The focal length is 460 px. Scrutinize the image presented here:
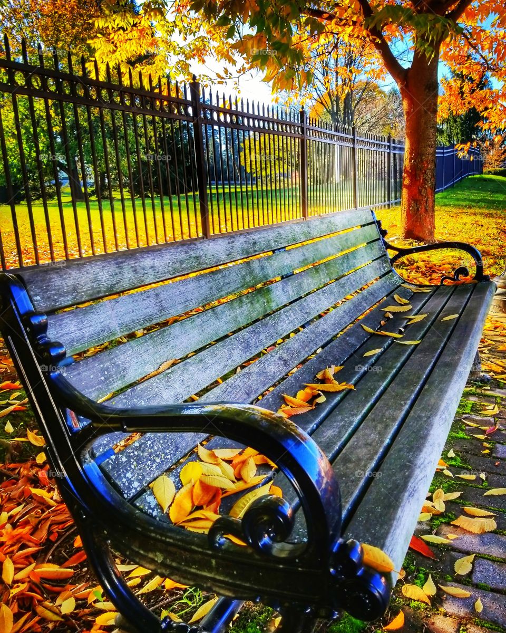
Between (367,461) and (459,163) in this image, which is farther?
(459,163)

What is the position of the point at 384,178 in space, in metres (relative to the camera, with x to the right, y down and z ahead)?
(4.22, -4.44, 14.65)

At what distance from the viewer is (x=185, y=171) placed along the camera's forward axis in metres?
5.34

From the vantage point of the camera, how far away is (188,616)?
1496 mm

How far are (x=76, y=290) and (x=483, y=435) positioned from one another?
91.2 inches

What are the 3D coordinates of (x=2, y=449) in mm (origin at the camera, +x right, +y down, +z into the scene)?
(-1292, 688, 2359)

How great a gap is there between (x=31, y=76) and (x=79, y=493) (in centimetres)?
391

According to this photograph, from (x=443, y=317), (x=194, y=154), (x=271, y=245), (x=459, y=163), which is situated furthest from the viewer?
(x=459, y=163)

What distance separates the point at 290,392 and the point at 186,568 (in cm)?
97

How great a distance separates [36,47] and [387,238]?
18.3 metres

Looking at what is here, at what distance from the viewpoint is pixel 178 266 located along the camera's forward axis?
1689 millimetres

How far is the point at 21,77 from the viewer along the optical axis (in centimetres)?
1357

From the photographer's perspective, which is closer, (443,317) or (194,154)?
(443,317)

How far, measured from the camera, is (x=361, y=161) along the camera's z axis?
12.3 m

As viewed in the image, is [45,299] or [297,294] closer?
[45,299]

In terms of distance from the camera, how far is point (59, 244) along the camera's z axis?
9.59 metres

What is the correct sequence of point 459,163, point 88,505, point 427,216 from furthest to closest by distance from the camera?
point 459,163 > point 427,216 > point 88,505

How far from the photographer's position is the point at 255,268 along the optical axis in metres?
2.11

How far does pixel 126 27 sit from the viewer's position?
1086cm

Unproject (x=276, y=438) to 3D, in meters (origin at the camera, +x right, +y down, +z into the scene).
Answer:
(0.04, 0.23, 0.85)

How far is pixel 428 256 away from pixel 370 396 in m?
6.38

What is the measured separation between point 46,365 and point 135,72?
14442mm

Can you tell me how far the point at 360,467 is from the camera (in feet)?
4.49
